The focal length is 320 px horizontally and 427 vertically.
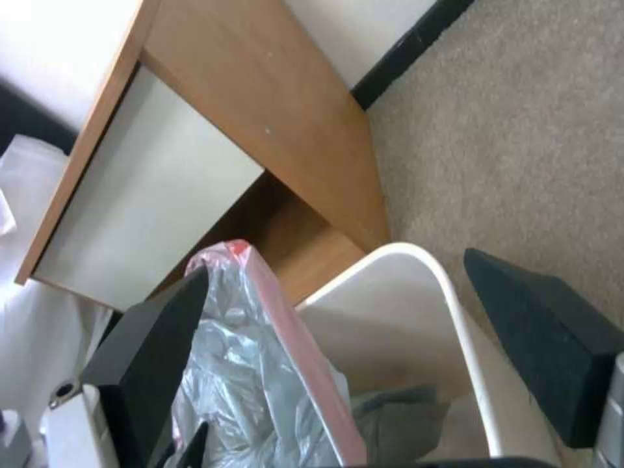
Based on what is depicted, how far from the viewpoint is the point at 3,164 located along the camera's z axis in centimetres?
57.6

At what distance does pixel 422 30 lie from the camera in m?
0.645

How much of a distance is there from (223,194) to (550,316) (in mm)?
362

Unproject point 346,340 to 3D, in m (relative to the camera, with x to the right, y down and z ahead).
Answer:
(0.032, 0.076, 0.300)

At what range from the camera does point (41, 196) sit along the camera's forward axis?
23.03 inches

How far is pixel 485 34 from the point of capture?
1.899 ft

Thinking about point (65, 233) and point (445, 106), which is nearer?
point (65, 233)

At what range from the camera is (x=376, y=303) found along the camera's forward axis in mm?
263

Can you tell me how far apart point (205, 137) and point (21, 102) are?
23.09 inches

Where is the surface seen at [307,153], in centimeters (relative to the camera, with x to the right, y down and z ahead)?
(-0.8, -8.5, 44.4)

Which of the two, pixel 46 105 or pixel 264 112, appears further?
pixel 46 105

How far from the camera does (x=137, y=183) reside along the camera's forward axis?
0.369 m

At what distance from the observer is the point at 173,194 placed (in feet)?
1.265

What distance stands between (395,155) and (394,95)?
0.120 m

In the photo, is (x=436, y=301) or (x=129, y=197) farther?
(x=129, y=197)

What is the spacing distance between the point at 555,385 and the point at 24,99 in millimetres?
902

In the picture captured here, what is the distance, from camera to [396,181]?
625 millimetres
